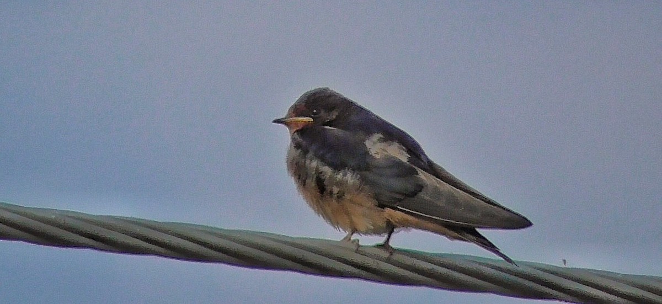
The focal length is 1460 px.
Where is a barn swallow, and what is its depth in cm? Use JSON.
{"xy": [380, 177], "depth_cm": 69.7}
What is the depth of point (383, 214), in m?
0.70
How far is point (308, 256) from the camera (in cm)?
56.7
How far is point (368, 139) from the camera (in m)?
0.73
